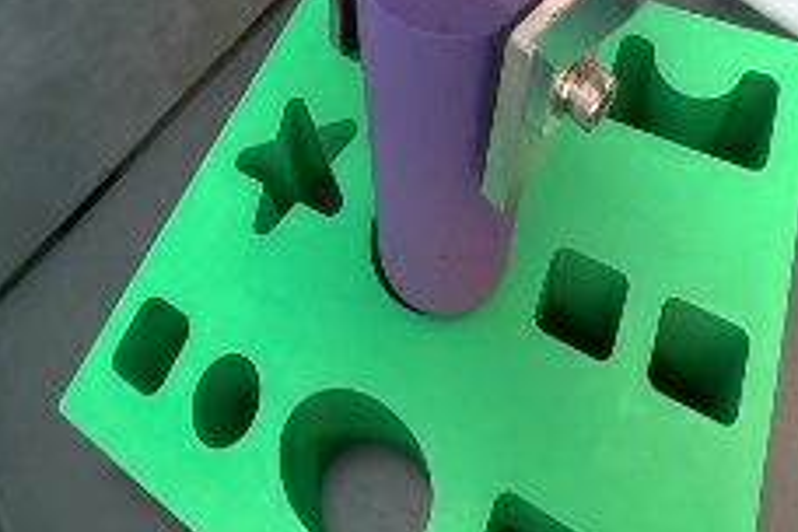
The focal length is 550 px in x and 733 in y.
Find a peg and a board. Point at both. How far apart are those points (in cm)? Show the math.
Peg: pixel (435, 106), depth ≈ 12.9 cm
Board: pixel (656, 470), depth ≈ 16.7 cm
Difference in the image plane ≈ 10.6 cm
Depth difference = 16.7 − 12.9 = 3.8 cm
Total distance = √(difference in the image plane² + depth difference²) = √(10.6² + 3.8²) = 11.3 cm
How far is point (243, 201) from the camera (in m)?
0.237
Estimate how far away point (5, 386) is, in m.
0.277
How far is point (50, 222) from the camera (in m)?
0.306
